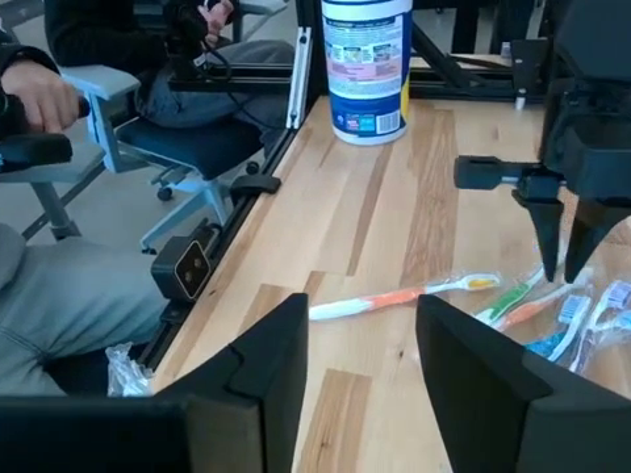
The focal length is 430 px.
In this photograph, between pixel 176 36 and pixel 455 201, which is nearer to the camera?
pixel 455 201

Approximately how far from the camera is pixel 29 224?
1.85m

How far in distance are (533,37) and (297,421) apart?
3.546 feet

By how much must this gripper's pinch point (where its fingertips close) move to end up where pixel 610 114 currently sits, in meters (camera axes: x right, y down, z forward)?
(0.186, -0.101, 0.172)

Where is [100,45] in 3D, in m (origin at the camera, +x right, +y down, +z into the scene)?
(-0.549, -0.489, 1.094)

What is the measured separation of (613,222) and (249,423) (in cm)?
34.7

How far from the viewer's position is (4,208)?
76.42 inches

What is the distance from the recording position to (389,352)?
1.153 feet

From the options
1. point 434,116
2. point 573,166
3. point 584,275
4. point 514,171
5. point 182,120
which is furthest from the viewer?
point 182,120

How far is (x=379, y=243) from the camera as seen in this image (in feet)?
1.46

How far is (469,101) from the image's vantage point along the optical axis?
64.4cm

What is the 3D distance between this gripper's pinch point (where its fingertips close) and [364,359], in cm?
25.6

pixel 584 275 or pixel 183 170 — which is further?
pixel 183 170

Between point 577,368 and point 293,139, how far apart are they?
1.458ft

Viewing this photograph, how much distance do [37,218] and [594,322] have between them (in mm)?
2112

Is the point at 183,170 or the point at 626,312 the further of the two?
the point at 183,170

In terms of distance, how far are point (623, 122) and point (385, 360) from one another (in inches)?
9.36

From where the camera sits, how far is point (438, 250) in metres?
0.43

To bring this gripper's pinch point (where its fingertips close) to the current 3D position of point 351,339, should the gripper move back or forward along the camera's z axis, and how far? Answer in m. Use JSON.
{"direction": "forward", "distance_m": 0.256}

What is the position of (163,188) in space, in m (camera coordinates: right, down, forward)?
(-0.704, -0.223, 1.996)

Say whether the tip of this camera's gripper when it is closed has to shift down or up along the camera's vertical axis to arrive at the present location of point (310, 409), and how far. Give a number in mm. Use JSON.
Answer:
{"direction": "down", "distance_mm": 113}

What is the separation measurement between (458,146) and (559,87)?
10.24 inches

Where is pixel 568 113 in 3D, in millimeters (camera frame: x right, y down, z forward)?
(175, -85, 290)

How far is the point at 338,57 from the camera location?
514mm

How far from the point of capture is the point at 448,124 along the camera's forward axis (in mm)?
604

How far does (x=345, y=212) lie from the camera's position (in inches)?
19.25

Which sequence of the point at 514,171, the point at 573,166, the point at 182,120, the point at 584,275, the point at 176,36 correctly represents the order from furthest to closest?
the point at 182,120
the point at 176,36
the point at 584,275
the point at 514,171
the point at 573,166
